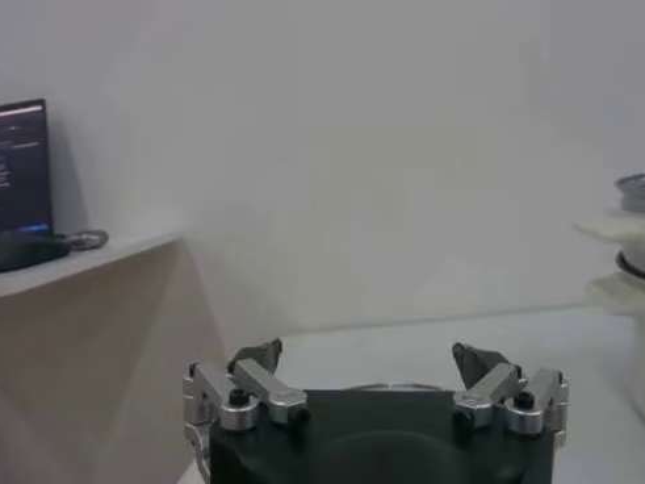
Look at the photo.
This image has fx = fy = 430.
Find the distance between point (385, 187) and point (519, 249). Measure in centimetres. Round it. Estimated: 24 centimeters.
How far is it from point (641, 325) over to point (154, 399) in centimetres? Round it. 85 centimeters or so.
I need to know: is point (519, 249) nearer the camera than point (154, 399) is? True or false? true
Could you estimate how far point (385, 187) is from the camera in centimetres? Round it. 71 centimeters.
Is point (0, 141) or point (578, 396) the nearer one? Point (578, 396).
